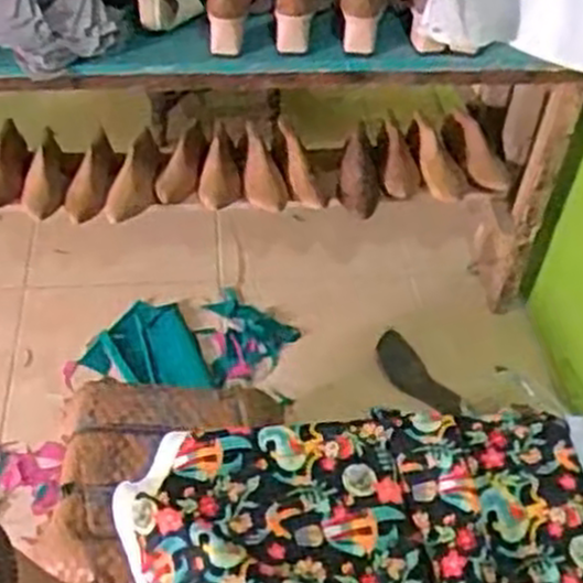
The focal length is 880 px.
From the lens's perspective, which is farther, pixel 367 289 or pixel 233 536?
pixel 367 289

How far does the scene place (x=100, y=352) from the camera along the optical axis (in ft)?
5.319

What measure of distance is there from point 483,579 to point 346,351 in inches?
41.90

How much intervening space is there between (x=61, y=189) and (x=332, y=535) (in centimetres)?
110.3

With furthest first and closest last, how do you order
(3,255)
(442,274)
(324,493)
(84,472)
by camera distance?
(442,274) > (3,255) > (84,472) > (324,493)

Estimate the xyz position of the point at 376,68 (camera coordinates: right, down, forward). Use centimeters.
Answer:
(12.7, -33.4, 131.8)

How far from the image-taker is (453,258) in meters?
1.834

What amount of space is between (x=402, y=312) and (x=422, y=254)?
133 millimetres

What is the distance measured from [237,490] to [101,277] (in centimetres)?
104.8

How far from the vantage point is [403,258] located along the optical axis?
6.082 ft

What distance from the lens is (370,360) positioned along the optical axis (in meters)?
1.634

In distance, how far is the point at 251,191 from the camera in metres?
1.616

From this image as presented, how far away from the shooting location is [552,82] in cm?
138.2

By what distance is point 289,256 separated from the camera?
1.854 m

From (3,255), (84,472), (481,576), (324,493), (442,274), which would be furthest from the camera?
(442,274)

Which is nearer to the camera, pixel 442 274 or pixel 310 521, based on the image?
pixel 310 521

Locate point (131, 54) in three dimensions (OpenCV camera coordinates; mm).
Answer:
(-232, -344, 1259)

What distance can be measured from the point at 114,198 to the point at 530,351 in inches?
32.81

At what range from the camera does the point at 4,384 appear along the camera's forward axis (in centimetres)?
162.8

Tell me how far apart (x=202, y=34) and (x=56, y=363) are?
2.192ft

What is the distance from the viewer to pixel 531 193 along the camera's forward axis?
1.535 m

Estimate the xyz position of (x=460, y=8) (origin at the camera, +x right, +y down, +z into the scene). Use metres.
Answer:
(0.239, -0.402, 1.248)

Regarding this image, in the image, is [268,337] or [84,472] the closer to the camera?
[84,472]
